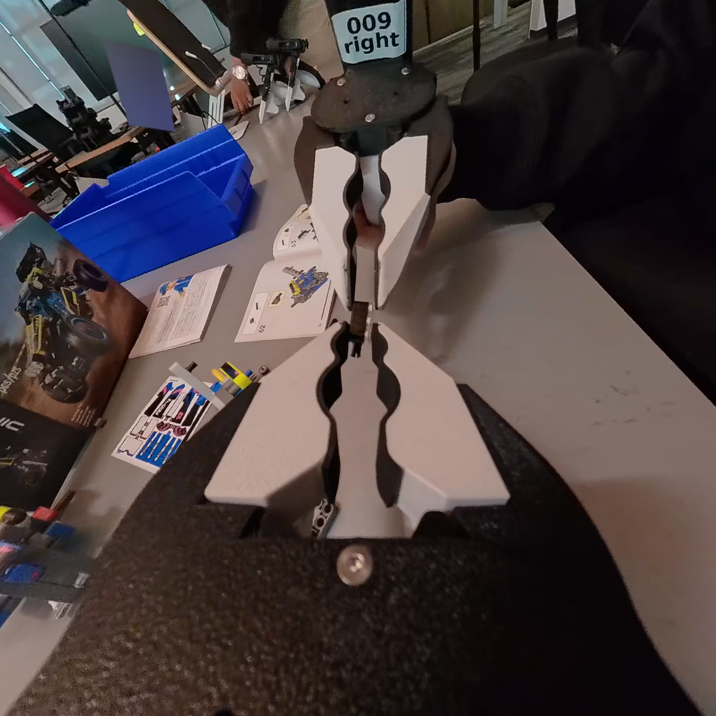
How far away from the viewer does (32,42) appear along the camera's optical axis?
14.472ft

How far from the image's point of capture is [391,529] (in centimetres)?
16.6

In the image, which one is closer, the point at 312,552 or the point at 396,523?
the point at 312,552

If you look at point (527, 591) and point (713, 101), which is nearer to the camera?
point (527, 591)

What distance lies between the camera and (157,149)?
3.309 meters

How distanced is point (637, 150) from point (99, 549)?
1.628 ft

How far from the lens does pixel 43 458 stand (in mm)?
251

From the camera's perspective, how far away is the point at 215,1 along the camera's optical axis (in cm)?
94.3

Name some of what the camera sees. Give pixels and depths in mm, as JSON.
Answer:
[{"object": "open instruction booklet", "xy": [290, 302], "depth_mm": 314}, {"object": "grey perforated beam", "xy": [324, 517], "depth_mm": 176}]

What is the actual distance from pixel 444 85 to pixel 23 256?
3.683m

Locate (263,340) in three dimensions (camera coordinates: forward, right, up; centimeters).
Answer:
(29.7, -9.3, 1.7)

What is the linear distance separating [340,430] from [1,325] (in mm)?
296

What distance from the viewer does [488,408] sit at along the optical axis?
3.44 inches

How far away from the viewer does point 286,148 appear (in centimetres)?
67.7

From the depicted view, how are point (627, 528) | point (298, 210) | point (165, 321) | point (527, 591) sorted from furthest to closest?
point (298, 210) > point (165, 321) > point (627, 528) > point (527, 591)

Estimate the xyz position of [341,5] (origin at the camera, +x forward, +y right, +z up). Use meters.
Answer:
(0.156, -0.009, 0.183)

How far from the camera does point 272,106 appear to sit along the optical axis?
3.352 feet

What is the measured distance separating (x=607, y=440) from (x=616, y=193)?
0.220 meters
